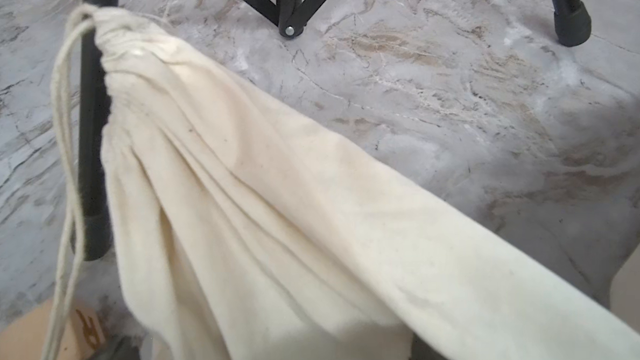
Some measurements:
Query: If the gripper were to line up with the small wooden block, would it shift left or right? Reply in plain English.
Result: The small wooden block? left.
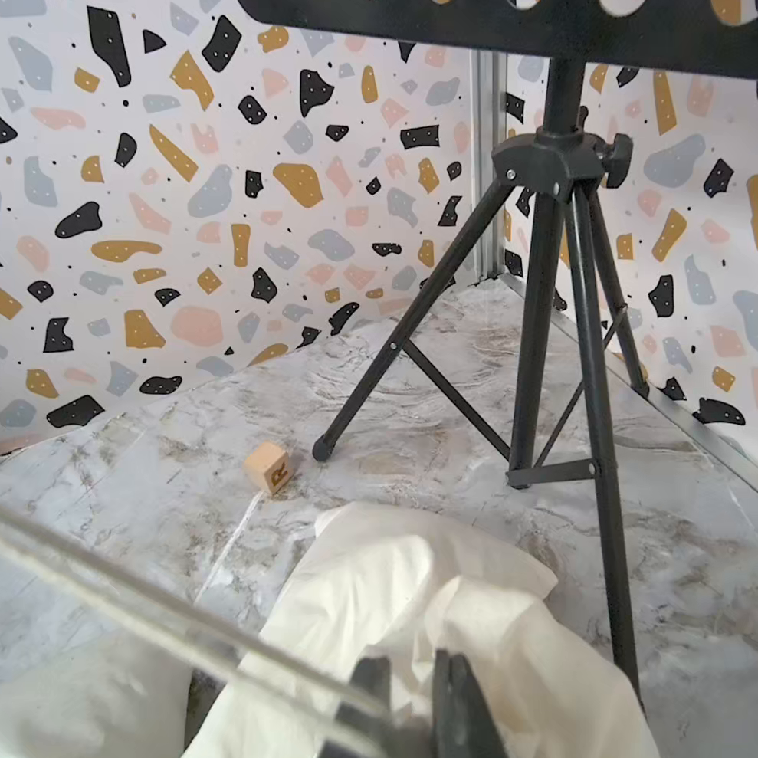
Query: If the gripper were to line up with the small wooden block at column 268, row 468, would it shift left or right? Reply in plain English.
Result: The small wooden block at column 268, row 468? left.
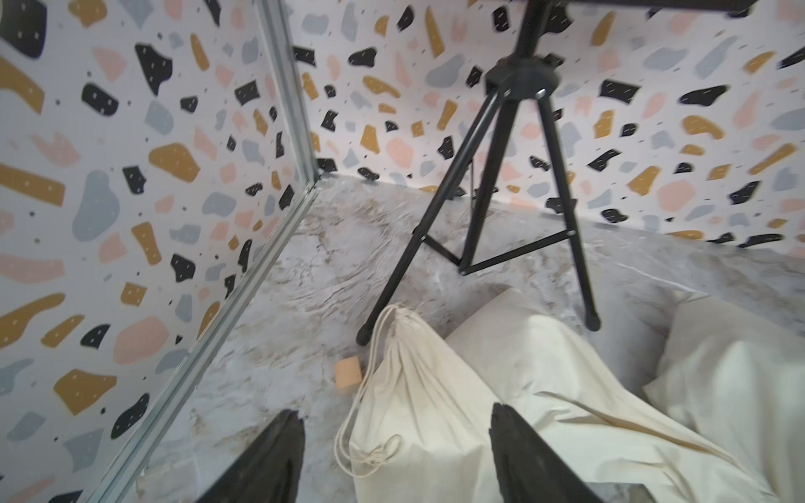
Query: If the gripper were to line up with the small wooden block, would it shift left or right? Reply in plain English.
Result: The small wooden block? left.
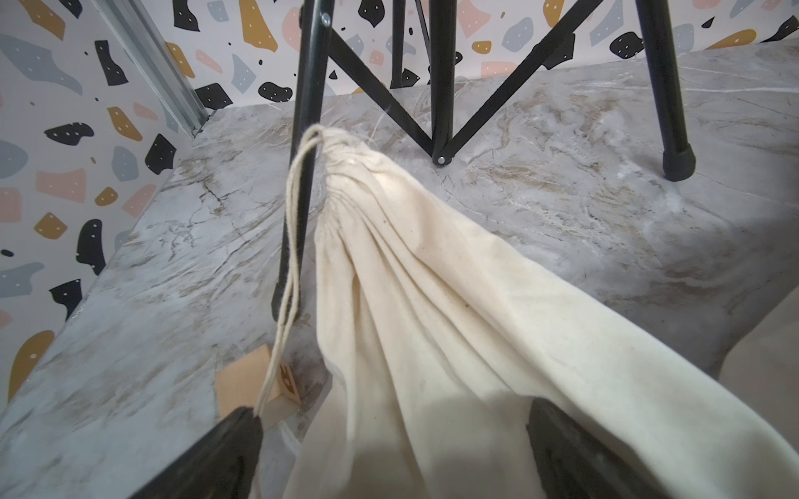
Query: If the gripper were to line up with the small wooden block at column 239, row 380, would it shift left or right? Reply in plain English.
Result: The small wooden block at column 239, row 380? left.
